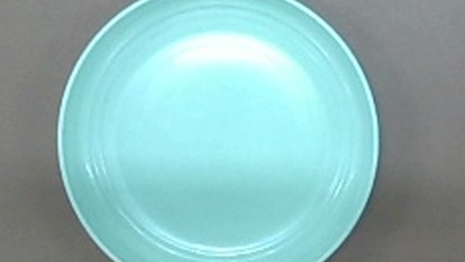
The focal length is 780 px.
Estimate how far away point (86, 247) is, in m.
0.51
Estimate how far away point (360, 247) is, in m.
0.51
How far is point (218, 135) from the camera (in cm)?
49.8
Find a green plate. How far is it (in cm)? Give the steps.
Pixel: (218, 137)
Edge pixels: (104, 26), (330, 253)
Size in the image = sqrt((330 - 104)^2 + (253 - 26)^2) = 320 px
Actual size: about 19.7 cm
Distance = focal length * actual size / size in the image = 780 * 19.7 / 320 = 48.0 cm
